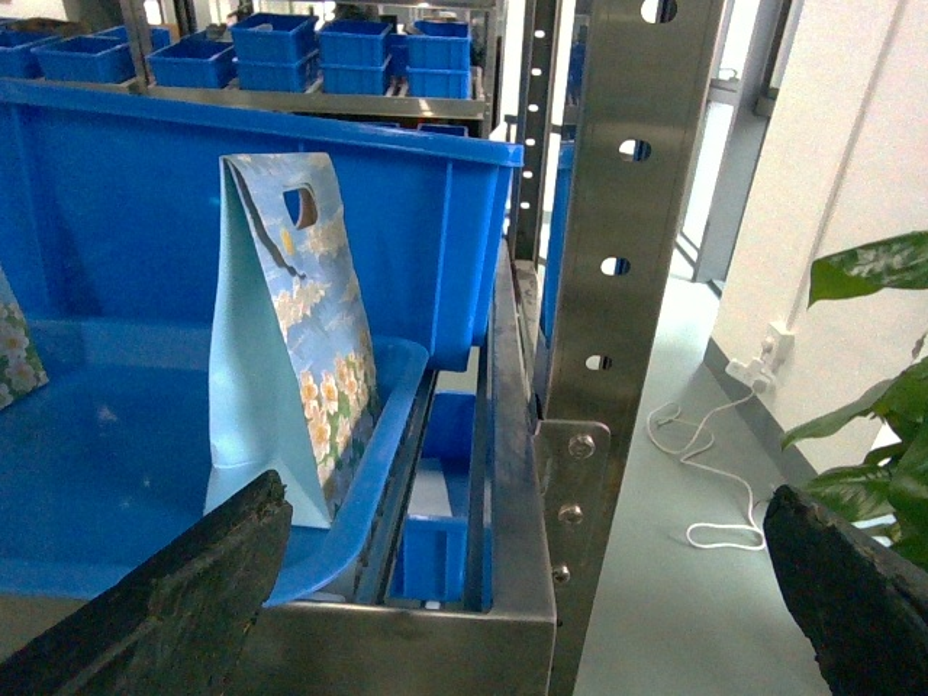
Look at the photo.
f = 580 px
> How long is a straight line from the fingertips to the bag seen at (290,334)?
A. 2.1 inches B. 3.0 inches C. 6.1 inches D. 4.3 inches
C. 6.1 inches
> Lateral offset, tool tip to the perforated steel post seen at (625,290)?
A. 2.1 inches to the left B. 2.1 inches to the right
B. 2.1 inches to the right
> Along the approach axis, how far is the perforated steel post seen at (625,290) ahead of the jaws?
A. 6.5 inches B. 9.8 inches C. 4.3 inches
A. 6.5 inches
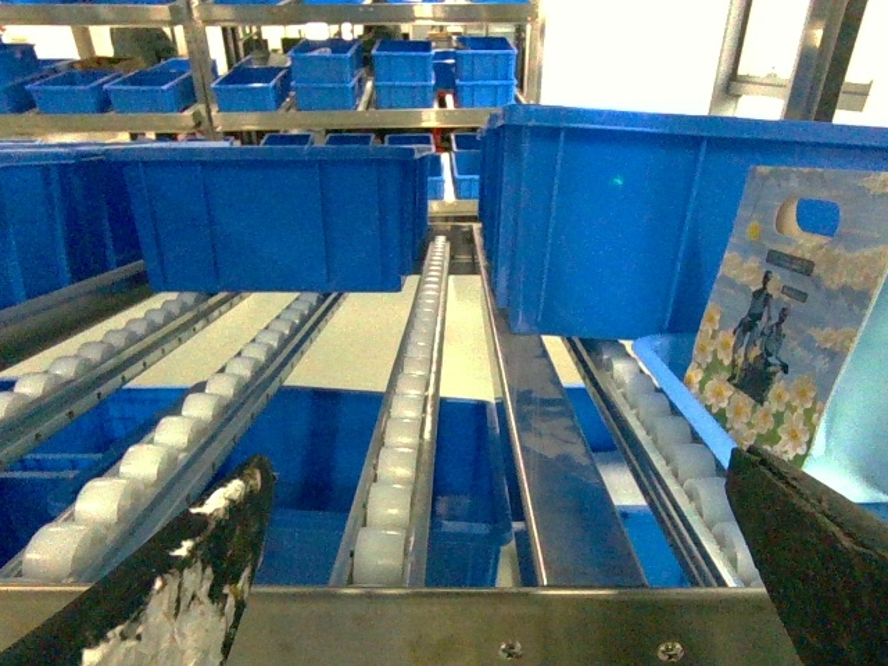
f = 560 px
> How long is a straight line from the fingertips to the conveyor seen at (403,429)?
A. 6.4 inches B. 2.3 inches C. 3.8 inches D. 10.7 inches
D. 10.7 inches
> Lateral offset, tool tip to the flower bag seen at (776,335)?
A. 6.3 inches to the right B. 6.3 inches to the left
A. 6.3 inches to the right
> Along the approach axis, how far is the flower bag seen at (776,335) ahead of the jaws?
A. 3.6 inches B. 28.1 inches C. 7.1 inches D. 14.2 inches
C. 7.1 inches
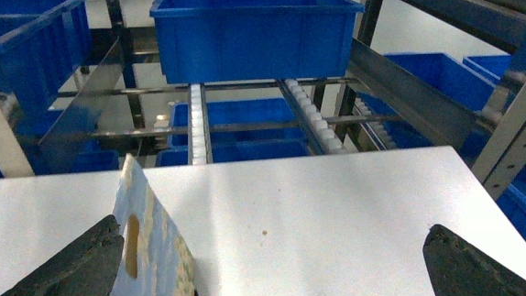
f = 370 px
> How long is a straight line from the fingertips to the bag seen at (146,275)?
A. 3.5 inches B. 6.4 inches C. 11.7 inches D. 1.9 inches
B. 6.4 inches
